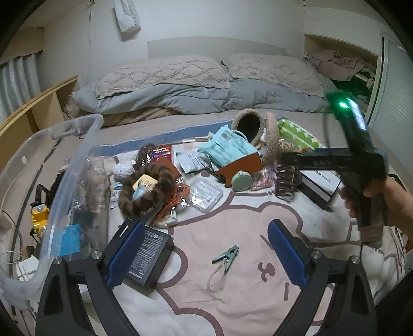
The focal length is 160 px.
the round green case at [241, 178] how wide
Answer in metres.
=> 0.051 metres.
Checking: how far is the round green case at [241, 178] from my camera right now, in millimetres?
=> 353 millimetres.
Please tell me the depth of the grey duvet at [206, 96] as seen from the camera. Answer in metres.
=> 0.682 metres.
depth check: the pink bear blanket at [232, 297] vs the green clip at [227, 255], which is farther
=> The green clip.
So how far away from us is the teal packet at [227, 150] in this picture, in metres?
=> 0.391 metres.
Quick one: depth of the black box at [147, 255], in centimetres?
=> 21.7 centimetres.
